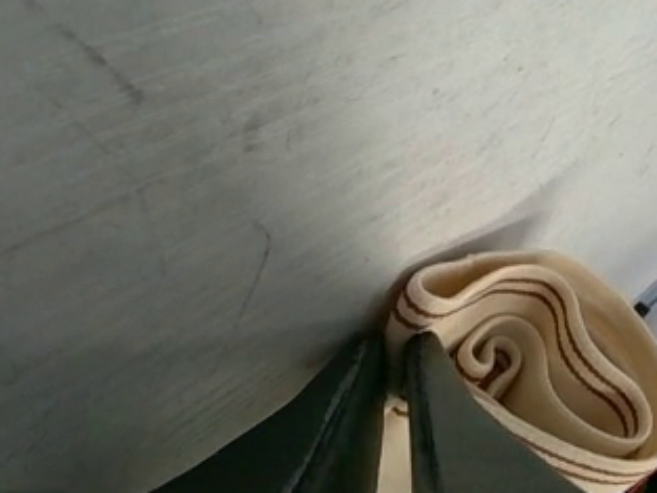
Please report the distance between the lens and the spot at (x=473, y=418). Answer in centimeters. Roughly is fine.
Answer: About 10 cm.
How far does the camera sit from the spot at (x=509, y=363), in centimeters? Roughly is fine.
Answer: 16 cm.
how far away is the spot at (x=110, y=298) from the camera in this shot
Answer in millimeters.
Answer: I'd say 82 mm.
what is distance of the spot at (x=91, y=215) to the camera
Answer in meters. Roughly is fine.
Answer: Its depth is about 0.07 m.
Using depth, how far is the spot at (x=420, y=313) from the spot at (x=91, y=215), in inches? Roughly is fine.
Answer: 3 in or so.
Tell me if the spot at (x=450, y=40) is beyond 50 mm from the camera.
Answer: yep
